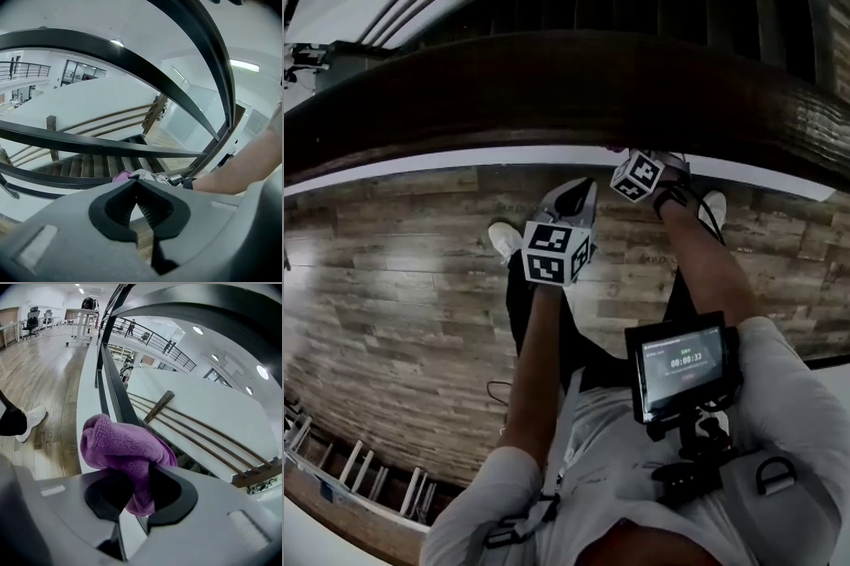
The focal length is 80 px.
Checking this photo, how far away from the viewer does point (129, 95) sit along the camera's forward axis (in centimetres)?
140.9

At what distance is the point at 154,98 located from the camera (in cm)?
162.9

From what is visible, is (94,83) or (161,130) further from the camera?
(161,130)

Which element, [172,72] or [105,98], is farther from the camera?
[172,72]

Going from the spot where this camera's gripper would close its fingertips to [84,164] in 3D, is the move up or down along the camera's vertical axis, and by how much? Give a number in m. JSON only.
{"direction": "down", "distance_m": 0.406}

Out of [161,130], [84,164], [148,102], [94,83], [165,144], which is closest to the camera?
[94,83]

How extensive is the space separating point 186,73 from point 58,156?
4.756m

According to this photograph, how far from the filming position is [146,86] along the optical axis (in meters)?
1.436

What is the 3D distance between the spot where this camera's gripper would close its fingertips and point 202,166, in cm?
100.1

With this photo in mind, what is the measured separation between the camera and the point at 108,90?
3.997 ft

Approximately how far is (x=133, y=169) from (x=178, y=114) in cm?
299.3

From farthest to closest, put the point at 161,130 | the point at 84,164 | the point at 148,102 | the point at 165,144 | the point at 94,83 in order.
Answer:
the point at 161,130 → the point at 165,144 → the point at 148,102 → the point at 84,164 → the point at 94,83

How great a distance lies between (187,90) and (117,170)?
381.1 centimetres

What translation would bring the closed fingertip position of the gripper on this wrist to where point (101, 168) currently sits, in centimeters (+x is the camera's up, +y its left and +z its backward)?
(-43.8, 69.0, -122.5)

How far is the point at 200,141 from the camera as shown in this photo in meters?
2.458

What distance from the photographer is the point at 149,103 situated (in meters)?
1.642

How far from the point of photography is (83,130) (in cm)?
138.8

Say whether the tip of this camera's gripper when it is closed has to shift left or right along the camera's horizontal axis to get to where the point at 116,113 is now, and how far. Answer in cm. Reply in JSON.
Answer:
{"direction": "left", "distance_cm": 45.4}

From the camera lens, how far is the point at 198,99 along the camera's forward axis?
253.6 cm

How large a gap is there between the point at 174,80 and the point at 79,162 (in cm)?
381.4

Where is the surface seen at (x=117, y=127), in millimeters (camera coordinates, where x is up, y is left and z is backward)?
(280, 470, -1653)

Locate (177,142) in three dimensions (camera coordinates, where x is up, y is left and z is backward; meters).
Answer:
(-0.053, -1.316, -2.925)

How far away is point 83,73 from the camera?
167.87 inches

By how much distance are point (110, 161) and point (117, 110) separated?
0.962 m

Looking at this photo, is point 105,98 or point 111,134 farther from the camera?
point 111,134

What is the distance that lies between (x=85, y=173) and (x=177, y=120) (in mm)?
3498

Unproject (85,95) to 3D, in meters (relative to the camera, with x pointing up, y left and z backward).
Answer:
(0.753, 0.913, -1.105)
